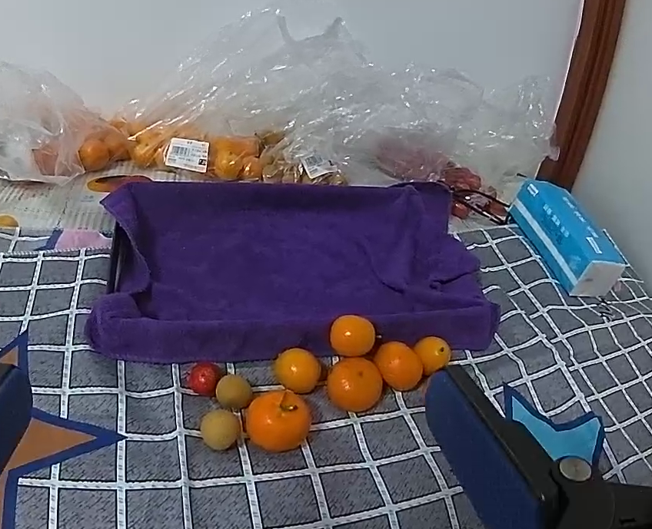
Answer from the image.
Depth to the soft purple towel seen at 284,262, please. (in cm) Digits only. 46
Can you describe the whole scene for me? A table with a dark checked cloth holds a purple cloth laid out in the middle, with loose orange, red and brownish round fruits in front of it. Clear plastic bags of fruit sit along the wall behind, and a blue packet lies to the right. Dark gripper parts show at the lower edges of the view.
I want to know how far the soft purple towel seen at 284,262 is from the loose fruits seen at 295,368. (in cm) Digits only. 15
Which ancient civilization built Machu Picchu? The Inca
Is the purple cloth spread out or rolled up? Spread out
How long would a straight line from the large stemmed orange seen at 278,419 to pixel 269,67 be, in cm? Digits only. 44
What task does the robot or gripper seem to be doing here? It seems to be picking up or sorting the loose fruit.
